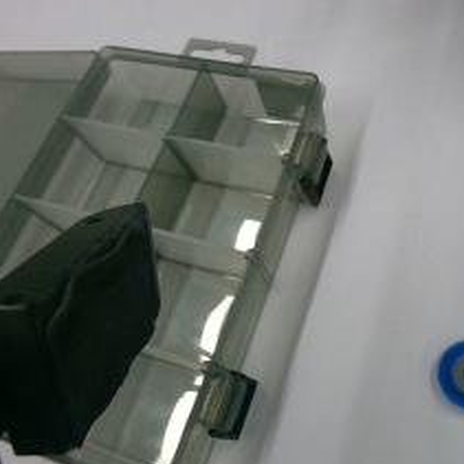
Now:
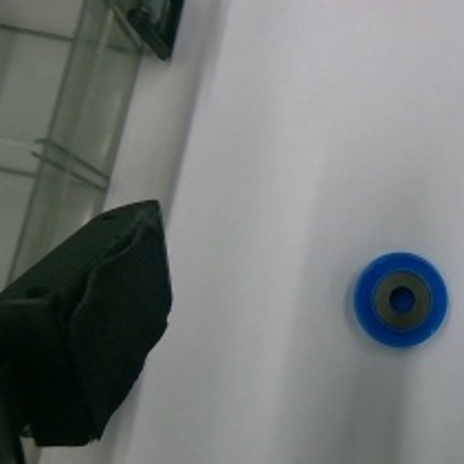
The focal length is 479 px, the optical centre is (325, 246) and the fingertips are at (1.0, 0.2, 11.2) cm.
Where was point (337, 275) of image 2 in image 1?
[424, 355]
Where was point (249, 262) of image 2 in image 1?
[360, 344]
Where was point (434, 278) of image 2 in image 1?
out of view
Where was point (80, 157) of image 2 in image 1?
[265, 264]
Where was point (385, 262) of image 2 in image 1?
[461, 346]
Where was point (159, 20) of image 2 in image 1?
[317, 183]
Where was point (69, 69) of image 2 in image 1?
[268, 213]
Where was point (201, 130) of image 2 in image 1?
[334, 251]
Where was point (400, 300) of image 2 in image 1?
out of view
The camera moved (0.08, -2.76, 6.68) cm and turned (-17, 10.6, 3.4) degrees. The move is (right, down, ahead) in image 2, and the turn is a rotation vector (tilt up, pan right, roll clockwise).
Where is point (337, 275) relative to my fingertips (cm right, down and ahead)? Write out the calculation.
In image 1: (424, 355)
Lens distortion: small
Without the rotation = (424, 355) rotated by (17, -10.6, -3.4) degrees = (334, 207)
Shift in y = 207 - 275 = -68 px
Pixels from centre = 207 - 246 = -39 px
Depth = (focal length * move down - pixels from centre * move ahead) / shift = (479 * (-2.76) - (-39) * 6.68) / (-68) = (-1322.04 - (-260.52)) / (-68) = -1061.52 / (-68) = 15.6 cm
Right of the camera = (x - centre x) * depth / focal length = (337 - 325) * 15.6 / 479 = 0.4 cm
Down from the camera = (y - centre y) * depth / focal length = (275 - 246) * 15.6 / 479 = 0.9 cm
Offset = (right, down, depth) - fingertips = (0.4, 0.9, 15.6) - (1.0, 0.2, 11.2) = (-0.6, 0.7, 4.4) cm
Would closing now pinch that exact spot? no
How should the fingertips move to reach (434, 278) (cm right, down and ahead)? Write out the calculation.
In image 1: out of view, so can't triangulate
Estimated depth: about 15.0 cm
Right of the camera = (x - centre x) * depth / focal length = (434 - 325) * 15.0 / 479 = 3.4 cm
Down from the camera = (y - centre y) * depth / focal length = (278 - 246) * 15.0 / 479 = 1.0 cm
Offset = (right, down, depth) - fingertips = (3.4, 1.0, 15.0) - (1.0, 0.2, 11.2) = (2.4, 0.8, 3.8) cm
Would closing now pinch that exact spot? no
